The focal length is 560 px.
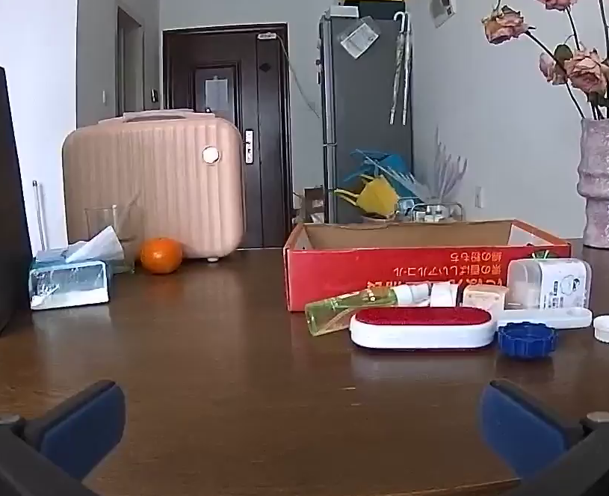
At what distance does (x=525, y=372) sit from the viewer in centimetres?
42.0

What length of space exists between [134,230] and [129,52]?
379.1cm

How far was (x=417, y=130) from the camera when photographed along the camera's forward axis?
11.110 feet

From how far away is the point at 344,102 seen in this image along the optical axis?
11.320 ft

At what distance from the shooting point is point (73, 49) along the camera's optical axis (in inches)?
111.27

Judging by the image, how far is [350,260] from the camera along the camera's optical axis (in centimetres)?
59.1

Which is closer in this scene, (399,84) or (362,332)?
(362,332)

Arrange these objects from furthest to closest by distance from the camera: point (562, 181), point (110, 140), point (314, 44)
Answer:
point (314, 44), point (562, 181), point (110, 140)

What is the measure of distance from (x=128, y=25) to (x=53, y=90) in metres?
1.46

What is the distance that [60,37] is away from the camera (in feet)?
9.21

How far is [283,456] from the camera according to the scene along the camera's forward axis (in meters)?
0.32

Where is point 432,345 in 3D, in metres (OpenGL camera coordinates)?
(0.112, -0.085, -0.475)

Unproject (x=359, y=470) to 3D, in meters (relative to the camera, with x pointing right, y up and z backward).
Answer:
(0.031, -0.126, -0.300)

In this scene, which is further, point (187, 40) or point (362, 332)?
point (187, 40)

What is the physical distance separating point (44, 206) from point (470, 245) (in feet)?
9.05

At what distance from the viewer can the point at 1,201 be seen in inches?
24.09

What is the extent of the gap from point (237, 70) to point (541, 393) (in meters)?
5.08

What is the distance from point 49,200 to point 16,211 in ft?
8.30

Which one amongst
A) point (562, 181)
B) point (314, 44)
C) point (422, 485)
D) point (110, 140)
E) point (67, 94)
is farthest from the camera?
point (314, 44)

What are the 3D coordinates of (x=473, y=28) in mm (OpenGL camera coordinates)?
(730, 950, -2209)

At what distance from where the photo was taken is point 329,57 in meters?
3.39

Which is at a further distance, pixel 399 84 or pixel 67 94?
pixel 399 84

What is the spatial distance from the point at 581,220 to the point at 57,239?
2692 mm
